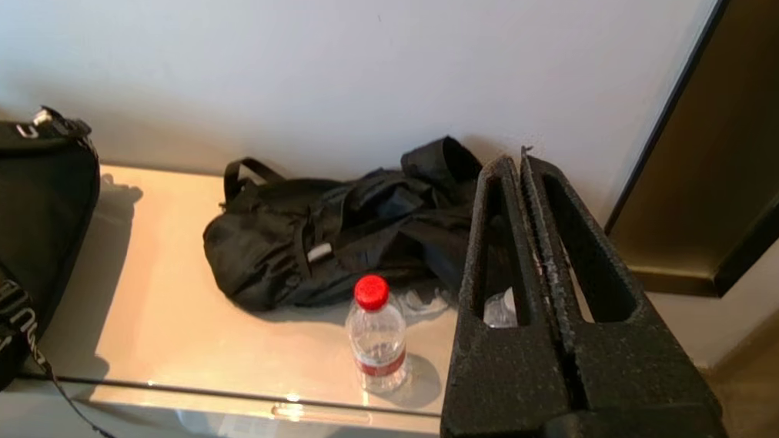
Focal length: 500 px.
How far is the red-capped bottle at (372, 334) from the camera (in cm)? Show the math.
True size: about 6.1 cm
Edges: (350, 340), (405, 326)
Apparent size = sqrt((405 - 350)^2 + (340 - 326)^2) = 57 px
Distance from the camera = focal length * true size / apparent size = 500 * 6.1 / 57 = 53.5 cm
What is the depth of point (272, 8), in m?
0.640
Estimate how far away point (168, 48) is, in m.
0.698
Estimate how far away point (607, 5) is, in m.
0.609
